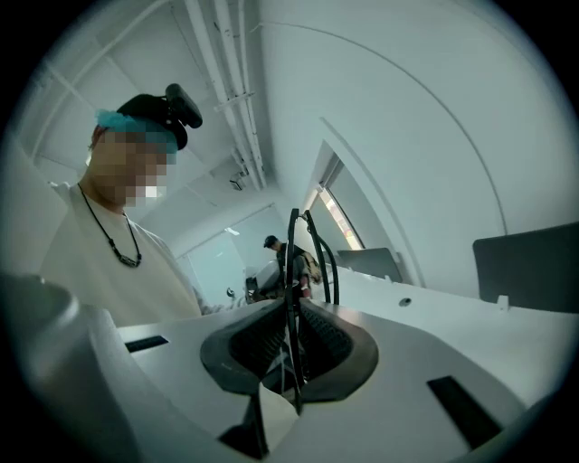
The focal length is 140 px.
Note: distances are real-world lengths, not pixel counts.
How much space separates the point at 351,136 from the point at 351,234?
1.087 metres

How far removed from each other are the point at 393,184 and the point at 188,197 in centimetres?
353.9

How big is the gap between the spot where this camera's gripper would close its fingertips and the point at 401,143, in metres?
0.666

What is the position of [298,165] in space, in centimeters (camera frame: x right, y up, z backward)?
(7.8, 73.4, -141.2)

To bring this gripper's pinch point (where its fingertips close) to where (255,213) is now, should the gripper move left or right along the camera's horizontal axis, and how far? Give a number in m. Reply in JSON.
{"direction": "left", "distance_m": 0.748}

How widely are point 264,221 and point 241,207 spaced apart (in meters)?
0.588

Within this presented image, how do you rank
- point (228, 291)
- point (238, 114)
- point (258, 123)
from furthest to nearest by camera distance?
point (228, 291)
point (258, 123)
point (238, 114)

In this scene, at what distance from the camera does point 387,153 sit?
1.575 ft

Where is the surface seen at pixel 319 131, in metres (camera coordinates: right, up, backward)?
(0.191, 0.693, -0.802)

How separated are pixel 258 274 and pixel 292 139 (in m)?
1.426

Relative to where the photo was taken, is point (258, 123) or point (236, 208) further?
point (236, 208)

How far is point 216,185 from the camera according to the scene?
2.731 metres

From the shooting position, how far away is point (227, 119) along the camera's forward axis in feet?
4.065

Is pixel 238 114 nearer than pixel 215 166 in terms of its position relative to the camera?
Yes

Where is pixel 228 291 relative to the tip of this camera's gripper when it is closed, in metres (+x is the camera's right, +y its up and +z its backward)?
(-1.245, -1.117, -2.322)

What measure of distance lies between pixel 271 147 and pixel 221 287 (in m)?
2.779

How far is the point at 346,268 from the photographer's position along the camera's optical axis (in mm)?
1445

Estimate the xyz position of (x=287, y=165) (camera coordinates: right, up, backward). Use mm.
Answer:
(-64, 931, -1765)

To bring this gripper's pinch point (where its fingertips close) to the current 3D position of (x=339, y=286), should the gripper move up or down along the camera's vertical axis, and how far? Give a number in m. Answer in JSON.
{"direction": "down", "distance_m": 0.428}

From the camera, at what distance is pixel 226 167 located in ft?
9.091

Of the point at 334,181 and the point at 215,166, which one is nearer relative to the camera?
the point at 334,181

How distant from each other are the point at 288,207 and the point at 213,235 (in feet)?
5.500

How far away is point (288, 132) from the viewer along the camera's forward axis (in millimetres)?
1233

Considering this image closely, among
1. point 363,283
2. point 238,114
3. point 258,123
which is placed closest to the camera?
point 363,283

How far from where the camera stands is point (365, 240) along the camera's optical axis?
1.295 metres

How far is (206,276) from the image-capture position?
2.492m

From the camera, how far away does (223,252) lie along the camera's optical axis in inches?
102.31
